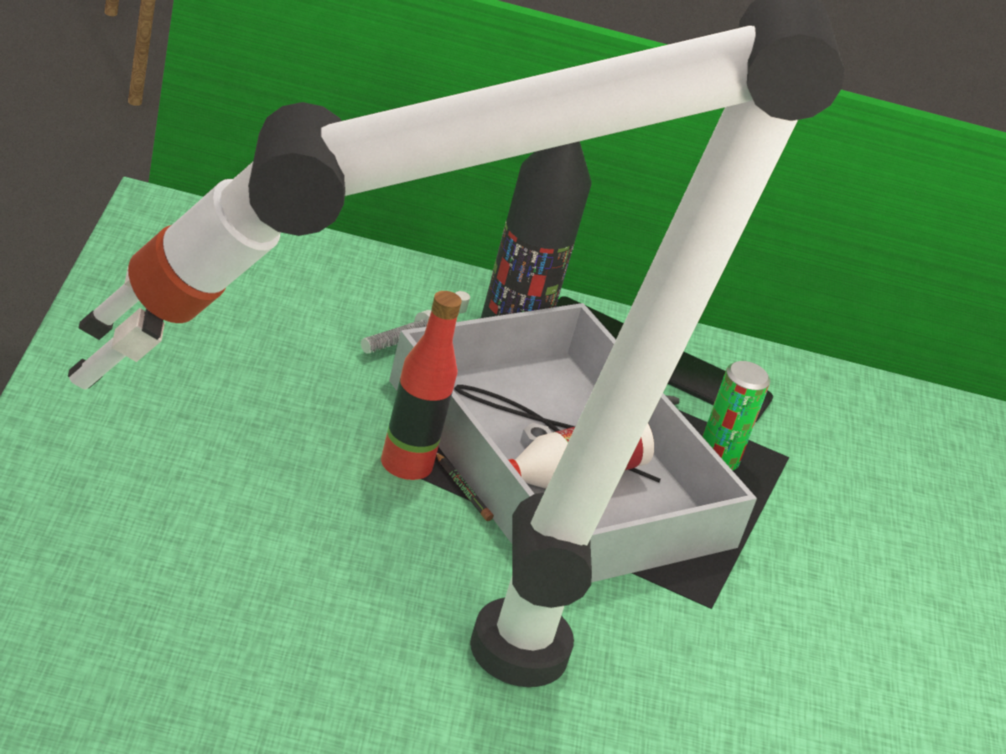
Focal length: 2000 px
(1) Please compute the straight-line distance between the pencil located at x=465, y=488 and the bottle located at x=423, y=395.
Solution: 0.13 m
(2) Camera-to-bottle located at x=423, y=395 range?
Solution: 2.18 m
(3) Could you estimate how far the spot at x=743, y=59 is from the camera?
Solution: 1.64 m
(4) How far is the spot at x=524, y=446 away from the spot at x=566, y=364?
Solution: 0.19 m
(5) Estimate how far from the lens the pencil located at x=465, y=488 is.
Solution: 2.25 m
(6) Estimate the distance that separates the spot at x=920, y=299 and the spot at x=630, y=274.
Solution: 0.42 m
(7) How far apart, point to point, are the spot at x=522, y=358 and the spot at x=645, y=257?
Solution: 0.46 m
